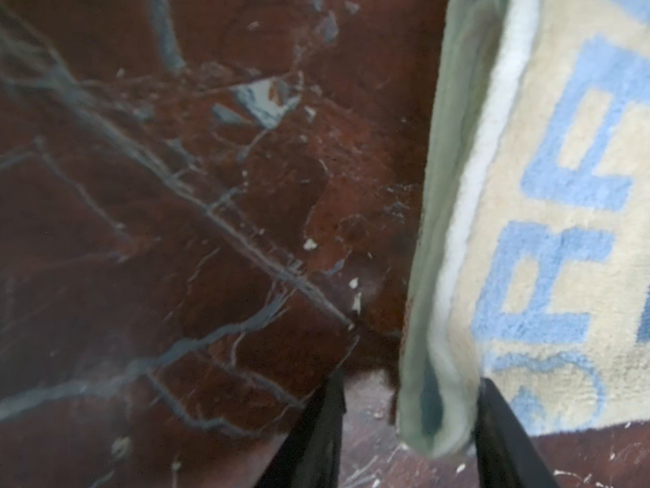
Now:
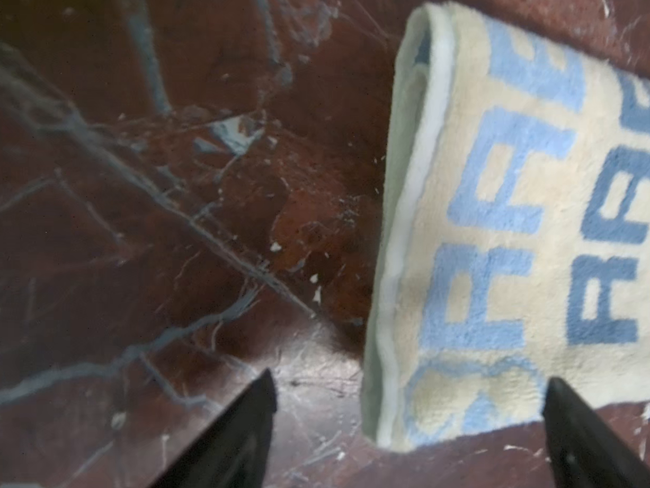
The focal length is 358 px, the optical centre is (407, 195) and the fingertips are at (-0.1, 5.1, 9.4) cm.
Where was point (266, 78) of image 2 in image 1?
[304, 31]
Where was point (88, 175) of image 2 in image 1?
[78, 147]
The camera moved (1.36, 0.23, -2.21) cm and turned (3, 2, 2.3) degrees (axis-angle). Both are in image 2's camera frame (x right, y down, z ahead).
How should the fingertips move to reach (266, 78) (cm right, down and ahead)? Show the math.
Match in image 1: (304, 31)
Lens distortion: small
Corrected for the turn = (304, 31) rotated by (-3, -2, -2.3) degrees = (287, 56)
Disparity in y = 56 − 78 = -22 px
Pixels from centre = 56 − 195 = -139 px
Depth = (focal length × move down − pixels from centre × move ahead) ÷ disparity = (358 × 0.23 − (-139) × (-2.21)) ÷ (-22) = (82.34 − 307.19) ÷ (-22) = -224.85 ÷ (-22) = 10.2 cm
Right of the camera ≈ -4.0 cm
Down from the camera ≈ -3.1 cm
Offset = (right, down, depth) − fingertips = (-4.0, -3.1, 10.2) − (-0.1, 5.1, 9.4) = (-3.9, -8.2, 0.8) cm
Would closing now pinch that exact spot? no
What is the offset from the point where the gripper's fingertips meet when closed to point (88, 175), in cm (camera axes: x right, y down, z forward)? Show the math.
Match in image 1: (78, 147)
Lens distortion: small
Corrected for the turn = (78, 147) rotated by (-3, -2, -2.3) degrees = (54, 179)
Disparity in x = 54 − 88 = -34 px
Pixels from centre = 54 − 407 = -353 px
Depth = (focal length × move right − pixels from centre × move ahead) ÷ disparity = (358 × 1.36 − (-353) × (-2.21)) ÷ (-34) = (486.88 − 780.13) ÷ (-34) = -293.25 ÷ (-34) = 8.6 cm
Right of the camera = (x − centre x) × depth ÷ focal length = (88 − 407) × 8.6 ÷ 358 = -7.7 cm
Down from the camera = (y − centre y) × depth ÷ focal length = (175 − 195) × 8.6 ÷ 358 = -0.5 cm
Offset = (right, down, depth) − fingertips = (-7.7, -0.5, 8.6) − (-0.1, 5.1, 9.4) = (-7.6, -5.6, -0.8) cm
Would closing now pinch that exact spot? no
